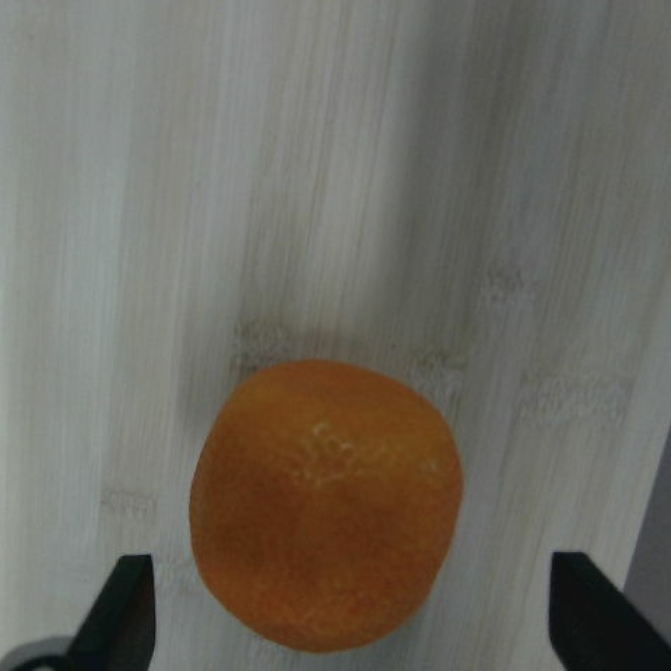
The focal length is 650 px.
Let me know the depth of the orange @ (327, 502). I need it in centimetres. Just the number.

14.4

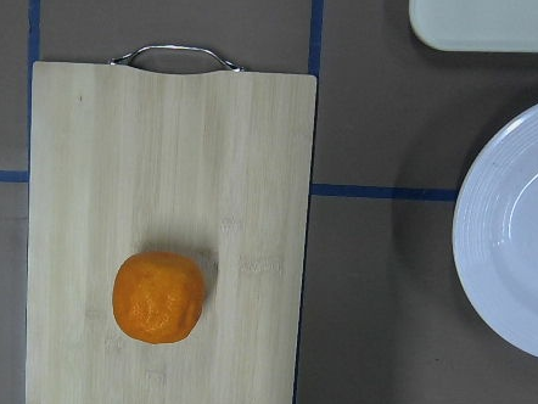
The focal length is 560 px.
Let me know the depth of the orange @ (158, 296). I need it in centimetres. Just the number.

43.5

